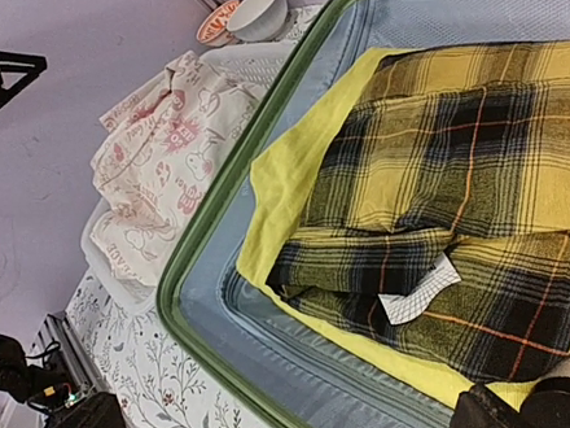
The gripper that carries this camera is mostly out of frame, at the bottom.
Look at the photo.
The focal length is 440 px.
lateral gap from the gripper to the plaid garment at (489, 205): Right by 12 cm.
